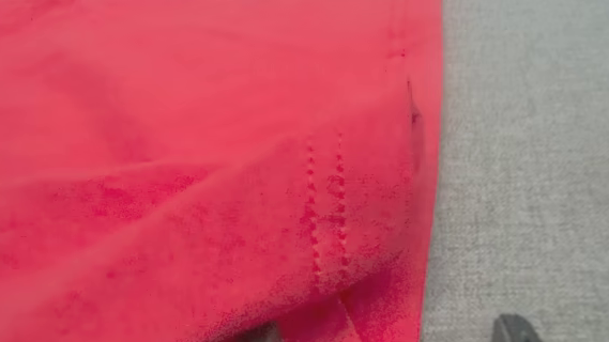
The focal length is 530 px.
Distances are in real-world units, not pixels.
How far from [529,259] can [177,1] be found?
207 mm

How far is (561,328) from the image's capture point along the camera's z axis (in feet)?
0.33

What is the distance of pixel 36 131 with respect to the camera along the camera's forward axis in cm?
20.2

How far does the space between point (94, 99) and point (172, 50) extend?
37mm

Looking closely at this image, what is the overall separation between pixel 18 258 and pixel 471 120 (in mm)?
127

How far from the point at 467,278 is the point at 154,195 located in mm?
78

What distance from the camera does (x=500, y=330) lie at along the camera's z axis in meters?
0.10

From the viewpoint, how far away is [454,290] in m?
0.11

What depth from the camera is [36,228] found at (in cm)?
14.0

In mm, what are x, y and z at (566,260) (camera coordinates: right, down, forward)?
(60, 20, 113)

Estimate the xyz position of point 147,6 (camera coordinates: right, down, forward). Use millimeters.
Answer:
(-69, -71, 270)

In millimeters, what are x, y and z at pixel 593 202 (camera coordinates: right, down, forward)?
(71, 7, 124)

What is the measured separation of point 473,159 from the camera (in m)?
0.14

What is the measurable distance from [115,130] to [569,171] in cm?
14.3

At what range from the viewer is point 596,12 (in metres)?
0.19

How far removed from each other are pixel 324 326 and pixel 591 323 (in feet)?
0.18

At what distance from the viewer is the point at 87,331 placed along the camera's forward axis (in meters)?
0.10

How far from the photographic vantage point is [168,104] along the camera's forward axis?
0.19m
